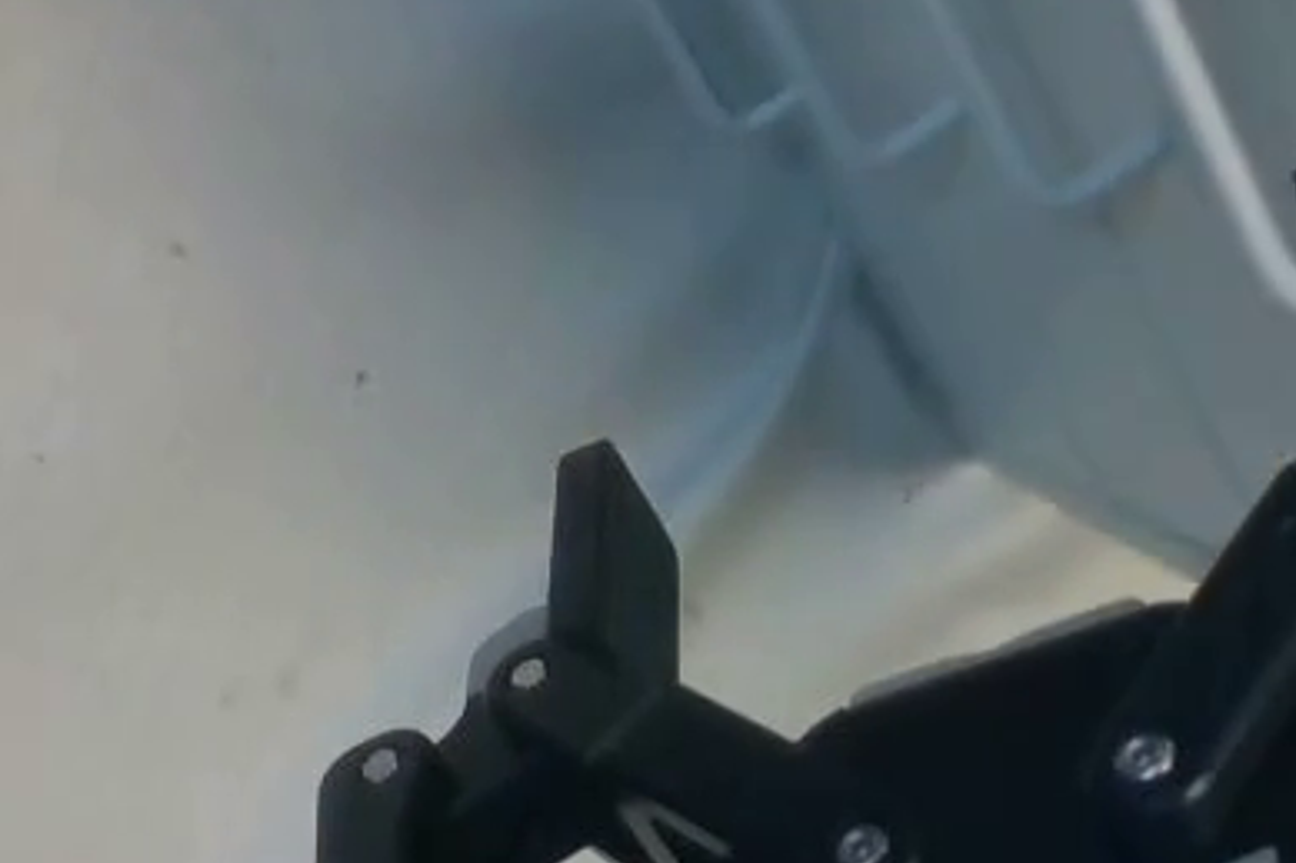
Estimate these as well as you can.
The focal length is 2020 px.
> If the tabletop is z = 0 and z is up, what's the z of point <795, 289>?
It's 0.0 centimetres up.
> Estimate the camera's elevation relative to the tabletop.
The camera is at 53.1 centimetres.
